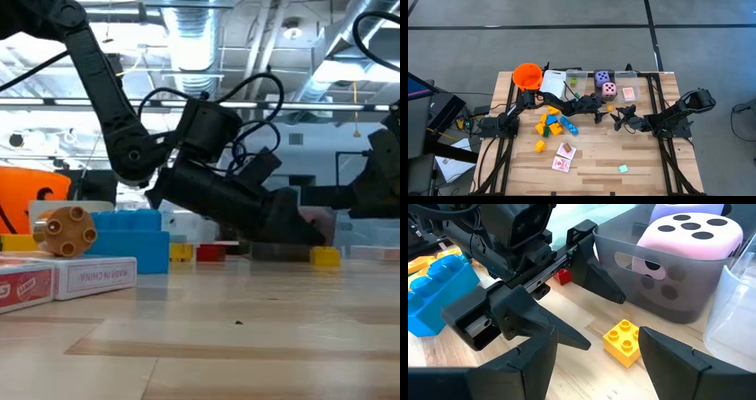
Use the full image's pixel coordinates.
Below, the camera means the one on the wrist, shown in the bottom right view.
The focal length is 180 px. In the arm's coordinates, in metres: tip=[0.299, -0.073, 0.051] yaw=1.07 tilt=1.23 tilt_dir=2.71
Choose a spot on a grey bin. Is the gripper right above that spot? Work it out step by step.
Grey bin: at (669, 296)
Spot straight below the gripper: (607, 384)
Gap right in the picture ≈ 0.070 m
Gap up in the picture ≈ 0.064 m
Picture right, in the arm's axes = (cos(yaw), sin(yaw)) = (cos(1.07), sin(1.07)) = (0.480, 0.877)
Picture up, in the arm's axes = (-sin(yaw), cos(yaw)) = (-0.877, 0.480)
Move = gap right × picture right + gap up × picture up = 0.070 × (0.480, 0.877) + 0.064 × (-0.877, 0.480) = (-0.023, 0.092) m
Target = tip + move = (0.299, -0.073) + (-0.023, 0.092) = (0.276, 0.019) m
Distance to move = √((-0.023)² + 0.092²) = 0.095 m
Lined up (within 0.02 m)? 0.095 ≥ 0.02, so no
